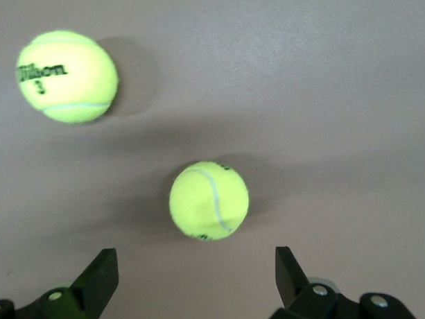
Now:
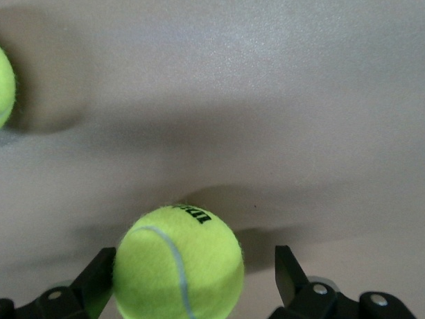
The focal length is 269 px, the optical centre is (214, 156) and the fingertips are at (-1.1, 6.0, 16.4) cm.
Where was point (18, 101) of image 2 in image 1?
[116, 94]
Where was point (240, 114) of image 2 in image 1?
[249, 107]
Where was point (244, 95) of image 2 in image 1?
[252, 96]
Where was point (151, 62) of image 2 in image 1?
[195, 73]
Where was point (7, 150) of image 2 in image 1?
[102, 125]
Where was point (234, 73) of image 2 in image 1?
[247, 82]
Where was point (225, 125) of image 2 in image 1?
[239, 114]
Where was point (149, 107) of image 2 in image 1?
[191, 101]
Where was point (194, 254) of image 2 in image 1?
[222, 184]
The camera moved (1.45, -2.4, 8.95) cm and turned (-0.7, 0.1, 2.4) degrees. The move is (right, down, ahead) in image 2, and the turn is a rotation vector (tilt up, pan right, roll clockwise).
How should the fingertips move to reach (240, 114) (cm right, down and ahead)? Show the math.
Match in image 1: (249, 107)
Lens distortion: small, but the shift is too small to rely on once the turn is undone
Depth ≈ 15.3 cm
Right of the camera = (x − centre x) × depth / focal length = (240 − 214) × 15.3 / 269 = 1.5 cm
Down from the camera = (y − centre y) × depth / focal length = (114 − 156) × 15.3 / 269 = -2.4 cm
From the fingertips = (right, down, depth) − fingertips = (1.5, -2.4, 15.3) − (-1.1, 6.0, 16.4) = (2.6, -8.4, -1.1) cm
Between the fingers? no
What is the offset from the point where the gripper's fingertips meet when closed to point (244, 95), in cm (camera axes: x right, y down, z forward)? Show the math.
Match in image 1: (252, 96)
Lens distortion: small
Corrected for the turn = (252, 96) rotated by (0.7, -0.1, -2.4) degrees = (249, 91)
Parallax in x = 249 − 244 = 5 px, too small to triangulate
Depth ≈ 15.1 cm
Right of the camera = (x − centre x) × depth / focal length = (244 − 214) × 15.1 / 269 = 1.7 cm
Down from the camera = (y − centre y) × depth / focal length = (95 − 156) × 15.1 / 269 = -3.4 cm
From the fingertips = (right, down, depth) − fingertips = (1.7, -3.4, 15.1) − (-1.1, 6.0, 16.4) = (2.8, -9.4, -1.3) cm
Between the fingers? no
